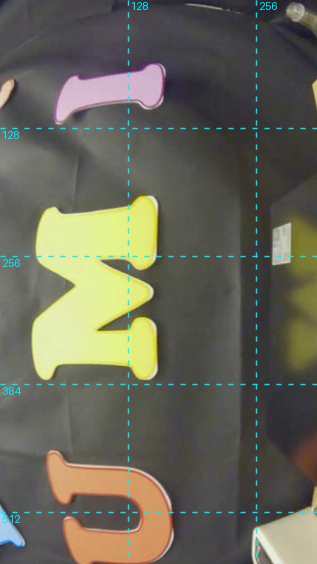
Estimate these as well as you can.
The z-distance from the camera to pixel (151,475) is forty-nine centimetres.
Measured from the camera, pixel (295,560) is twenty-five centimetres away.
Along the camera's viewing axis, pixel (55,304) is fifty-six centimetres out.
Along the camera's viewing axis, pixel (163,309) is fifty-four centimetres out.
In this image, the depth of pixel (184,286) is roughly fifty-four centimetres.
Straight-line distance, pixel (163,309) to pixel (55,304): twenty-five centimetres.
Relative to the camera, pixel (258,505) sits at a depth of forty-five centimetres.
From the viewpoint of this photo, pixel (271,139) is fifty-six centimetres away.
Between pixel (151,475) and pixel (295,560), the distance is thirty-five centimetres.
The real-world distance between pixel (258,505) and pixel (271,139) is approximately eighty-one centimetres.
